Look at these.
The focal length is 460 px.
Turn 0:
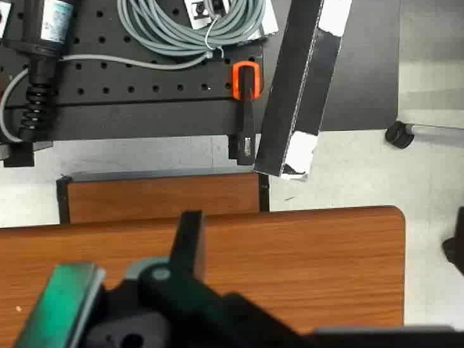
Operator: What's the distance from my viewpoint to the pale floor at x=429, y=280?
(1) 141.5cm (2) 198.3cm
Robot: 1
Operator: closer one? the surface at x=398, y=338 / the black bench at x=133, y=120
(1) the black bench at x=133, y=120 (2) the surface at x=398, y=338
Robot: 2
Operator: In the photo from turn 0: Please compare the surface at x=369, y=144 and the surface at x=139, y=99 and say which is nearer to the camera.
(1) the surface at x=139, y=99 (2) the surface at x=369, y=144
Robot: 1
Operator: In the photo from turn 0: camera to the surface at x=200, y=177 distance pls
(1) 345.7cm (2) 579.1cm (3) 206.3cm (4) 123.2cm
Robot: 4
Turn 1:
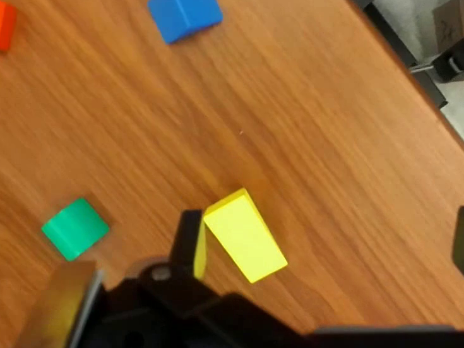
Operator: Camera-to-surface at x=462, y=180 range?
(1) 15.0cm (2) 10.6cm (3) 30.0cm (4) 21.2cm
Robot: 3
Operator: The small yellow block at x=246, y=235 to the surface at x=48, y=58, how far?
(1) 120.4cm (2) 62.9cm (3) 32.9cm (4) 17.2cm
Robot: 4
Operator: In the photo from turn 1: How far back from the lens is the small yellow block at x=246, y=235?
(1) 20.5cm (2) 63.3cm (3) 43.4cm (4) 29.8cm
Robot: 4
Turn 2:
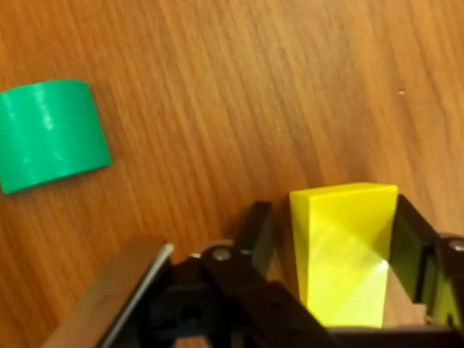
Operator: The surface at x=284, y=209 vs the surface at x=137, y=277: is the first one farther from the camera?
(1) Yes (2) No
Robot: 1
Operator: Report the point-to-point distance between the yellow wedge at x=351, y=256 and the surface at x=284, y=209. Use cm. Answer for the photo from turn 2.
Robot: 2.9cm
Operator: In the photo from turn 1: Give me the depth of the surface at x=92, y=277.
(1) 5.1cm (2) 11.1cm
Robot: 2
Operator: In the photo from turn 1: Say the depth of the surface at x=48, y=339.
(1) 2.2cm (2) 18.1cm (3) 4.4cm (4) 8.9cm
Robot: 4
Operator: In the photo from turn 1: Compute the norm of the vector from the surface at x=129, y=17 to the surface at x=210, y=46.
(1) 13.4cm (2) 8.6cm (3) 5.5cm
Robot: 3
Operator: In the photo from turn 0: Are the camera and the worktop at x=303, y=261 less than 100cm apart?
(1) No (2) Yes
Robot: 2
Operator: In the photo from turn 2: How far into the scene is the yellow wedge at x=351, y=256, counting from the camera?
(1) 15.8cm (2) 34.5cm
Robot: 1
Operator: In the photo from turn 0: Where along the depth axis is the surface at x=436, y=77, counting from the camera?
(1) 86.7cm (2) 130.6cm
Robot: 2
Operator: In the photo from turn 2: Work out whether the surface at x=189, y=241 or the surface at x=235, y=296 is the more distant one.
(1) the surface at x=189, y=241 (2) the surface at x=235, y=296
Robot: 1
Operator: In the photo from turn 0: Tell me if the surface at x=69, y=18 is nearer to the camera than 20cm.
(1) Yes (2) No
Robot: 2
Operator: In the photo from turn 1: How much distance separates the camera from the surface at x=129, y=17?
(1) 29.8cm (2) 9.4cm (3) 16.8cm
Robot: 1
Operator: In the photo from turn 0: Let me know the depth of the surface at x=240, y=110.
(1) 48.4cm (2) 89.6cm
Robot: 1
